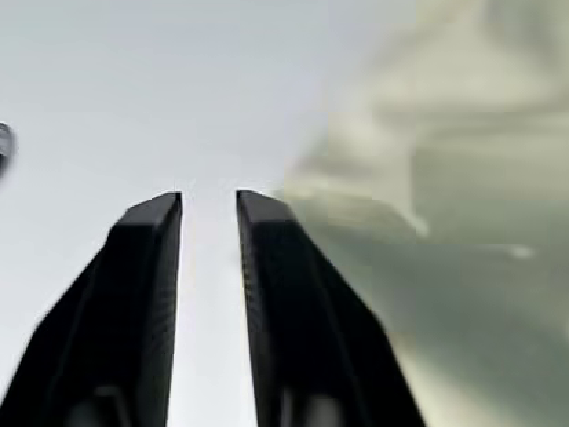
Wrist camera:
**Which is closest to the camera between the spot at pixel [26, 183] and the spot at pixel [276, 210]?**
spot at pixel [276, 210]

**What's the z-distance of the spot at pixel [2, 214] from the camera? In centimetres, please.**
24.3

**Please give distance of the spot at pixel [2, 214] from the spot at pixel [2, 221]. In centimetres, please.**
0.5

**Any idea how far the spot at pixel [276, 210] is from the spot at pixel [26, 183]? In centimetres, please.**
22.7

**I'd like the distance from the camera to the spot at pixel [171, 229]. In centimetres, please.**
8.1

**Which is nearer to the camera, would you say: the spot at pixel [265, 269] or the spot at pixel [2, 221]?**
spot at pixel [265, 269]

